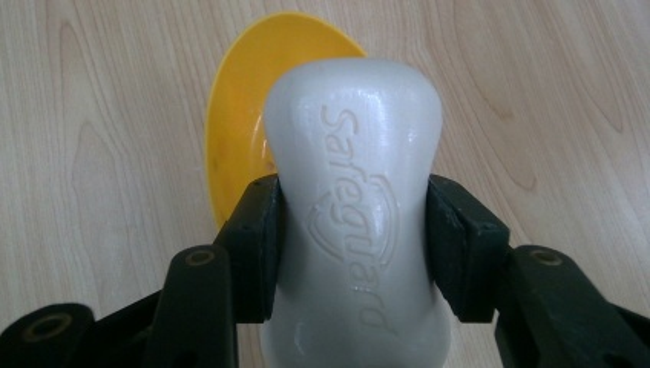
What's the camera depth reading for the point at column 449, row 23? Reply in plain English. Around 196 millimetres.
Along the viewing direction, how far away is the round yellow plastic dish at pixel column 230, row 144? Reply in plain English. It's 133 millimetres away.
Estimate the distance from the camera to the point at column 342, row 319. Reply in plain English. 67 millimetres or so.
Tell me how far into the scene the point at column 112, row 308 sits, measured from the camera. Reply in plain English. That's 163 millimetres.
